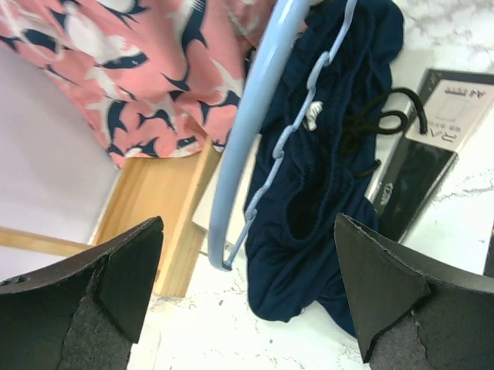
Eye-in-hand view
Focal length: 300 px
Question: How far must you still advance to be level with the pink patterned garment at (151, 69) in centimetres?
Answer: 26.7

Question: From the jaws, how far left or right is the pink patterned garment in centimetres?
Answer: 12.1 left

